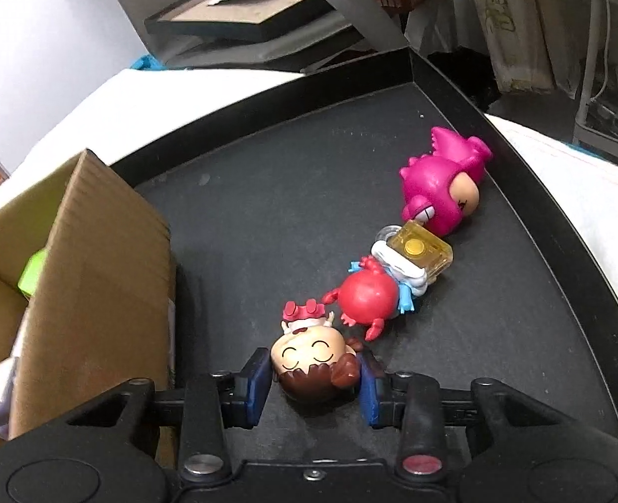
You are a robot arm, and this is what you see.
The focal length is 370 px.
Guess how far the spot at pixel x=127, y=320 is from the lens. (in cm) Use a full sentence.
The distance between the lens and the spot at pixel x=127, y=320 is 14.8 cm.
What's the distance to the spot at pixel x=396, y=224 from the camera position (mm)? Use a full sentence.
Along the camera's viewing axis, the spot at pixel x=396, y=224 is 199 mm out.
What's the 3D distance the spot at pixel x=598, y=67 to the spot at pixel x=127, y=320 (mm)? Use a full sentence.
The segment joining the spot at pixel x=598, y=67 and the spot at pixel x=127, y=320 has a length of 615 mm.
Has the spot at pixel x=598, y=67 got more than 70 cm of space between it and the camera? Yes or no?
no
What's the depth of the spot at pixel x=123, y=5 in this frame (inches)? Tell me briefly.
The depth of the spot at pixel x=123, y=5 is 24.2 in.
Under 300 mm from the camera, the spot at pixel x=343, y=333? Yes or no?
yes
